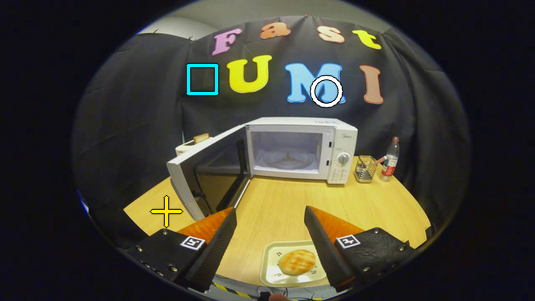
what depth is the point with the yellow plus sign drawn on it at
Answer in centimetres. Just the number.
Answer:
33.9
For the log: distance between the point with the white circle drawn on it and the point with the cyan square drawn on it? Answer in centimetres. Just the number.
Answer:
86.6
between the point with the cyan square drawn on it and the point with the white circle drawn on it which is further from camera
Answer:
point with the cyan square drawn on it
